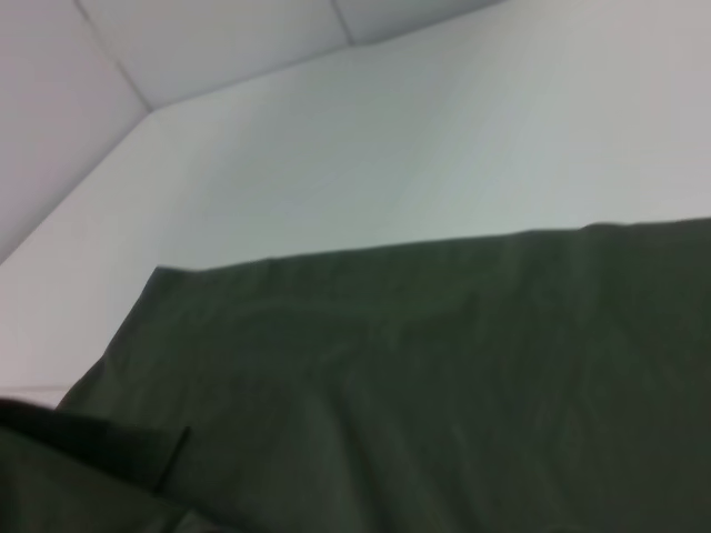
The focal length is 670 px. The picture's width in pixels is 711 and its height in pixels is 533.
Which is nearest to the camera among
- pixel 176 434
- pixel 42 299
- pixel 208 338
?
pixel 176 434

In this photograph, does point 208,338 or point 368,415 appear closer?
point 368,415

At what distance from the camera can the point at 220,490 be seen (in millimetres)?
391

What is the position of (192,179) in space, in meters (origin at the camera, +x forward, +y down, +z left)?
(0.809, -0.108, 0.203)

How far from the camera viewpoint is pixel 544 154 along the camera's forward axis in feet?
1.729

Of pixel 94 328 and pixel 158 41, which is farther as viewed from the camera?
pixel 158 41

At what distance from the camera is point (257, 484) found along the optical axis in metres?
0.382

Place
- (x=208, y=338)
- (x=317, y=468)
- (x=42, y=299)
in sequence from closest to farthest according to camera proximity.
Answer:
(x=317, y=468) < (x=208, y=338) < (x=42, y=299)

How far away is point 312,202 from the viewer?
2.074 feet

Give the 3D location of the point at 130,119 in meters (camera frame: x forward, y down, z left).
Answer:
(1.075, -0.238, 0.366)

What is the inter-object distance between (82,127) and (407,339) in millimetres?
774

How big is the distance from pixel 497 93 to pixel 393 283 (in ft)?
0.875

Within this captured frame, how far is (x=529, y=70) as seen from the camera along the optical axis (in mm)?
651

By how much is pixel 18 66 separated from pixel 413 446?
839mm

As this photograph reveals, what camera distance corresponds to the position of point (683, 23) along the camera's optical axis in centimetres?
59.5

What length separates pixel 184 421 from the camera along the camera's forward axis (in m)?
0.454

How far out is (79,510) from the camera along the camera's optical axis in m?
0.429

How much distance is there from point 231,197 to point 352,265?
25.9 centimetres

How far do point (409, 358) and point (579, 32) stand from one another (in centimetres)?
43.0

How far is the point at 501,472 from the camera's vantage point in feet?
1.057

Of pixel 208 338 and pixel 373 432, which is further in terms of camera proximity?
pixel 208 338

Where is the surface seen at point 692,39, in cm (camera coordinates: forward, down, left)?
(56.6, -19.2, -27.6)

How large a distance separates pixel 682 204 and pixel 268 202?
0.387 meters
